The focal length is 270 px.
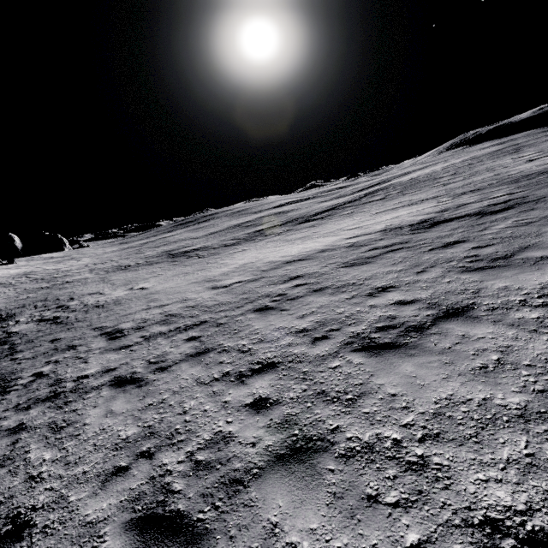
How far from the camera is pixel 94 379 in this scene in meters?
7.25

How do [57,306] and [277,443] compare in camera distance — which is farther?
[57,306]

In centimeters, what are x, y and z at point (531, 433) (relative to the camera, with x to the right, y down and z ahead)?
(276, 171, 294)

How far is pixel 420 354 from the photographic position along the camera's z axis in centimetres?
463

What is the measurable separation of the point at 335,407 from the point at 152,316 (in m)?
9.40

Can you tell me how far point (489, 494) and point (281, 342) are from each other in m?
4.26

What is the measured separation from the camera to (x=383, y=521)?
258cm

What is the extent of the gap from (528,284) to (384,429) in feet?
15.9

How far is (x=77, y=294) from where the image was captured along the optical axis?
20875 millimetres

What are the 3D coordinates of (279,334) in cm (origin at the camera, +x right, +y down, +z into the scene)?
(14, 149, 675)

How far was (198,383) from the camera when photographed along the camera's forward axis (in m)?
5.71

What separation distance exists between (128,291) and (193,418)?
15368mm

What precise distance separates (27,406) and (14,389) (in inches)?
79.9

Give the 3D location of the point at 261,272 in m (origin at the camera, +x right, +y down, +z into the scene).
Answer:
(-0.61, -0.06, 13.48)

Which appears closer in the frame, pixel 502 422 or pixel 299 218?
pixel 502 422

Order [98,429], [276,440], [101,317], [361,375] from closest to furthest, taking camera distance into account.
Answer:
[276,440] → [361,375] → [98,429] → [101,317]

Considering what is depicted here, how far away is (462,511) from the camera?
248 centimetres

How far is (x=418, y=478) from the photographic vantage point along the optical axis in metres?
2.84

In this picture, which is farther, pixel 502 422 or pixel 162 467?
pixel 162 467

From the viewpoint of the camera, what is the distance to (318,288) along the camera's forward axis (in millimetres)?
9180

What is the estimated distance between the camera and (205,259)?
23.3 m

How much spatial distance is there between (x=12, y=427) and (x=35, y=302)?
1955 centimetres

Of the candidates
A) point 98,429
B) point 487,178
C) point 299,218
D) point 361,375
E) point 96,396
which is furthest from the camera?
point 299,218
